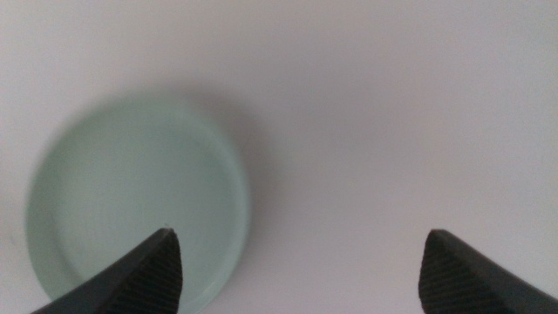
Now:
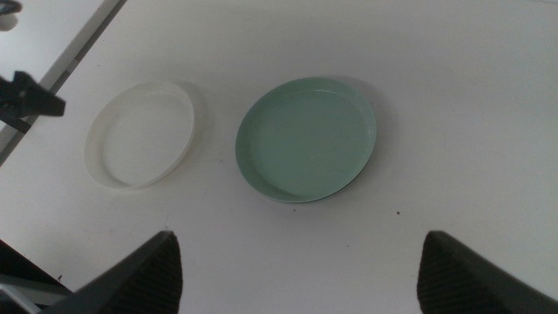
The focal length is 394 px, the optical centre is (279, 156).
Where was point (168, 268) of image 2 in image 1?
on the gripper
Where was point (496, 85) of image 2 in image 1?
[386, 123]
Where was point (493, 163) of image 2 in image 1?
[377, 244]
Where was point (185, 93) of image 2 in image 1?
out of view
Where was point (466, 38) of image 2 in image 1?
[349, 42]
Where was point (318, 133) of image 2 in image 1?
[147, 202]
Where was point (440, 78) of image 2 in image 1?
[315, 107]
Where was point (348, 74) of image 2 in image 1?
[187, 96]
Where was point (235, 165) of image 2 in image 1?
[26, 253]
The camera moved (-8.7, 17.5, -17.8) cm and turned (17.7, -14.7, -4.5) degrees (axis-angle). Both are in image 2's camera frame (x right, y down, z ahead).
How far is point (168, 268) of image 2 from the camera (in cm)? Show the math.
Match in image 1: it moves with the camera, so can't triangulate
Depth by eye ≈ 10.6 cm
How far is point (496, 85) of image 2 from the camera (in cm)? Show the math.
Match in image 1: (386, 123)
Lens distortion: small
With the camera's turn undone = (386, 123) rotated by (-17.7, 14.7, 4.5) degrees = (509, 265)
Disparity in y = 265 - 85 = 180 px
Pixels from centre = 265 - 156 = 109 px
Depth = (focal length * move down - pixels from centre * move ahead) / disparity = (394 * 17.5 - 109 * (-17.8)) / 180 = (6895 - (-1940.2)) / 180 = 8835.2 / 180 = 49.1 cm
